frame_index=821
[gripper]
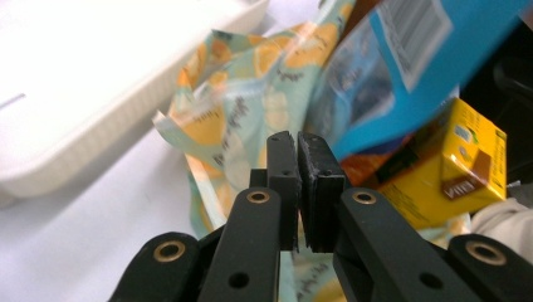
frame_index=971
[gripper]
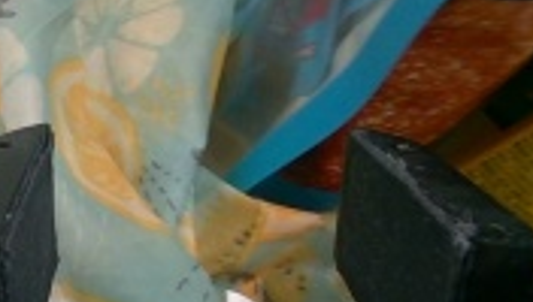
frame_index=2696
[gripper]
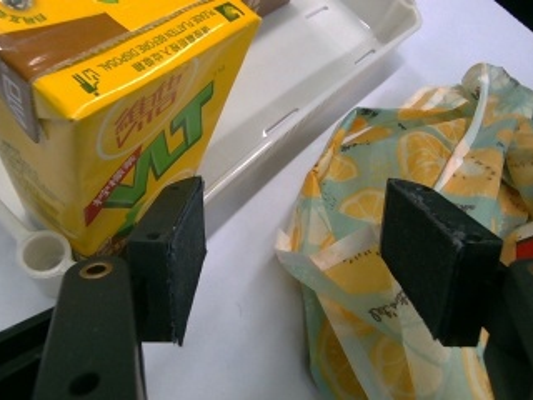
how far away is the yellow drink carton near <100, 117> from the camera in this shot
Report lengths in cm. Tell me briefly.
Its depth is about 7.5 cm.
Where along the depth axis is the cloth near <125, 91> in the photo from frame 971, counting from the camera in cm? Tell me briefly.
Roughly 15.0 cm.
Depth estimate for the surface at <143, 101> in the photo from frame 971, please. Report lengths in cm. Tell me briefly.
15.0 cm from the camera.
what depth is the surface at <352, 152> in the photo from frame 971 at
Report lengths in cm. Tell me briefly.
Around 10.7 cm.
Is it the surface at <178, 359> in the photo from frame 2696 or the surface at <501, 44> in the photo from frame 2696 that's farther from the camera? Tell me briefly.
The surface at <501, 44> in the photo from frame 2696.
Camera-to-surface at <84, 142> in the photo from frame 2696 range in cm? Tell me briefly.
The depth is 7.7 cm.
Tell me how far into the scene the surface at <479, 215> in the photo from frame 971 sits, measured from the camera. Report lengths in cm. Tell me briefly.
Estimated at 8.4 cm.
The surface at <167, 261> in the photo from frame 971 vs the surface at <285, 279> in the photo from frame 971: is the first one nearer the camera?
yes
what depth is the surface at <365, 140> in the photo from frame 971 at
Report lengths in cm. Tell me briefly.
Somewhere near 10.4 cm.
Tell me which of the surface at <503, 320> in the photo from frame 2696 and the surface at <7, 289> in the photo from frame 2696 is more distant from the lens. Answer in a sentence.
The surface at <7, 289> in the photo from frame 2696 lies farther out.
